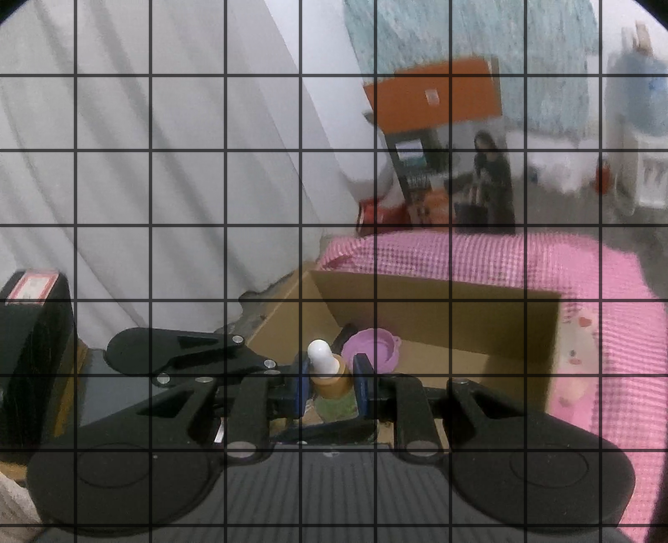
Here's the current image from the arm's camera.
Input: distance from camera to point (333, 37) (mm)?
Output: 1227 millimetres.
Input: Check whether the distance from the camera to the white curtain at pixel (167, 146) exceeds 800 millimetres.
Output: Yes.
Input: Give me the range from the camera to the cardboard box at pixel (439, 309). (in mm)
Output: 316 millimetres.
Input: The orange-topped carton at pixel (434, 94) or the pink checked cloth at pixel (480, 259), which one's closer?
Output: The pink checked cloth.
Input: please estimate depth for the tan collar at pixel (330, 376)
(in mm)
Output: 126 millimetres.
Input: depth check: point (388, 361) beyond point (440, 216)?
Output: No.
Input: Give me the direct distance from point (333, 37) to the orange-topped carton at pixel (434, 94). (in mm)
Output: 843 millimetres.
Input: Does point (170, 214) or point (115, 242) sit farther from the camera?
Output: Point (170, 214).
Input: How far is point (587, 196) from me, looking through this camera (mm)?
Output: 1097 millimetres.
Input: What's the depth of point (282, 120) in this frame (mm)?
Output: 1303 millimetres.
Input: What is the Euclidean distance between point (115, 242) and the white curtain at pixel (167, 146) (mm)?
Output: 412 millimetres.
